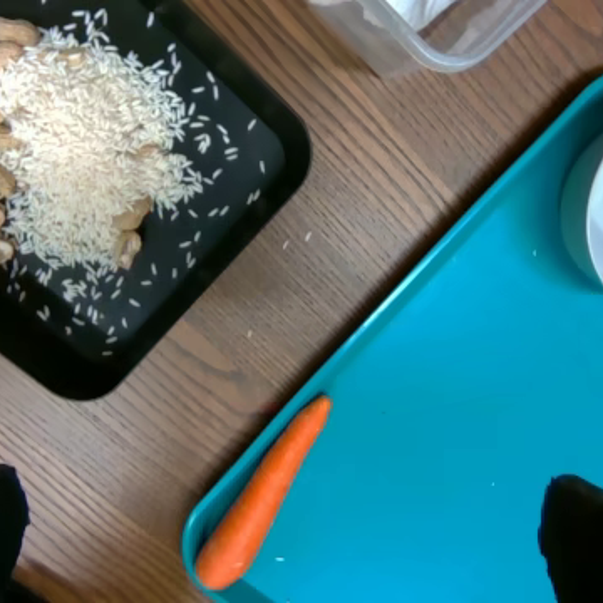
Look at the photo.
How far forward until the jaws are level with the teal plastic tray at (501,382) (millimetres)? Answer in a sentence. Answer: I'd say 212 mm.
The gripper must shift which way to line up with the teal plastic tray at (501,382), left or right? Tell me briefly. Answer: Right for the teal plastic tray at (501,382).
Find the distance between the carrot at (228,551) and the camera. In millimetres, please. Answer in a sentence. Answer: Its depth is about 320 mm.
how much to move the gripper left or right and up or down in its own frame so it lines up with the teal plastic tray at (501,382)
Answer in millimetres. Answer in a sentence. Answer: You'd move 136 mm right and 123 mm down.
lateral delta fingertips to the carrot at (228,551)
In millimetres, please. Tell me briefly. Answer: From here, 33 mm left.
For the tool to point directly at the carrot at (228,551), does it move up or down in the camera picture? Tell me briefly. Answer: Down, toward the carrot at (228,551).
